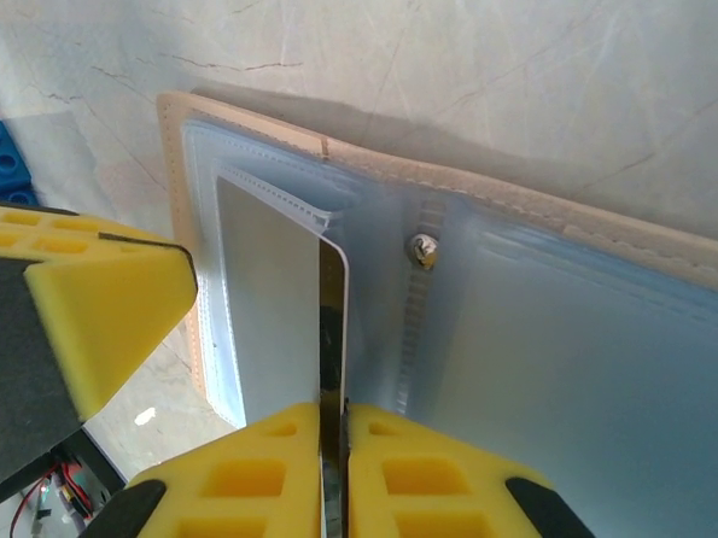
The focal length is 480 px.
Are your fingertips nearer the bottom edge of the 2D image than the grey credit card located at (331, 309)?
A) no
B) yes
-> B) yes
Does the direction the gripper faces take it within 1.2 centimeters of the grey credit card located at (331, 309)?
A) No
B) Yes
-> A) No
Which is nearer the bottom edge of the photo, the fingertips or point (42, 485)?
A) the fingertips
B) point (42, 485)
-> B) point (42, 485)
